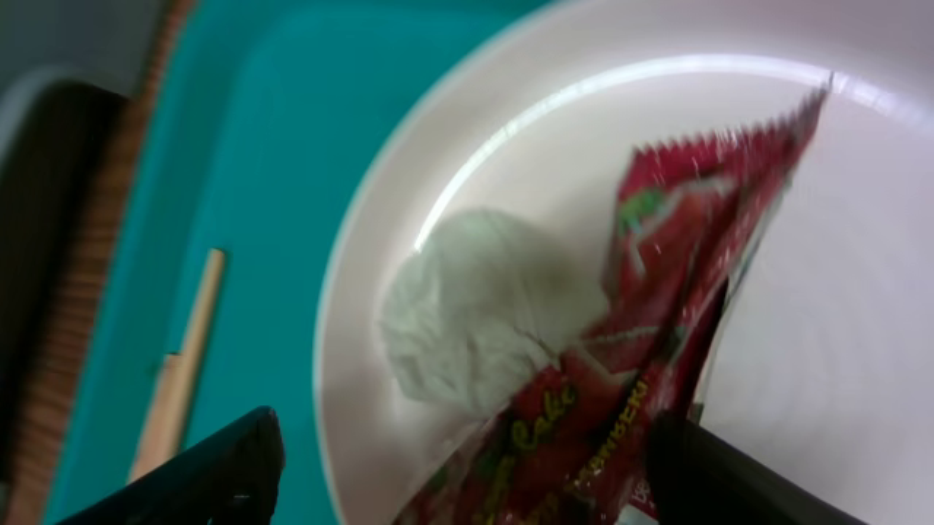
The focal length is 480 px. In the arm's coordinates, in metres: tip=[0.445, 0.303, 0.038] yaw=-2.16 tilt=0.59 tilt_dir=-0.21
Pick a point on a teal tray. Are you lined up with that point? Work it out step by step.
Teal tray: at (299, 78)
Where the gripper would land: (463, 432)
Gap right in the picture ~ -0.068 m
Gap up in the picture ~ 0.104 m
Picture right, in the arm's axes = (cos(yaw), sin(yaw)) = (cos(-2.16), sin(-2.16)) = (-0.556, -0.831)
Picture up, in the arm's axes = (-sin(yaw), cos(yaw)) = (0.831, -0.556)
Move = gap right * picture right + gap up * picture up = -0.068 * (-0.556, -0.831) + 0.104 * (0.831, -0.556) = (0.124, -0.001) m
New position = tip + move = (0.445, 0.303) + (0.124, -0.001) = (0.569, 0.302) m
Distance to move = sqrt(0.124**2 + (-0.001)**2) = 0.124 m
Lined up (within 0.02 m)? 0.124 >= 0.02, so no
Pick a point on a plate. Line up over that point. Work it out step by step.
Plate: at (615, 75)
Where the gripper would land: (463, 432)
Gap right in the picture ~ 0.034 m
Gap up in the picture ~ 0.084 m
Picture right, in the arm's axes = (cos(yaw), sin(yaw)) = (cos(-2.16), sin(-2.16)) = (-0.556, -0.831)
Picture up, in the arm's axes = (-sin(yaw), cos(yaw)) = (0.831, -0.556)
Move = gap right * picture right + gap up * picture up = 0.034 * (-0.556, -0.831) + 0.084 * (0.831, -0.556) = (0.051, -0.075) m
New position = tip + move = (0.445, 0.303) + (0.051, -0.075) = (0.496, 0.228) m
Distance to move = sqrt(0.051**2 + (-0.075)**2) = 0.091 m
Already lined up (within 0.02 m)? 0.091 >= 0.02, so no
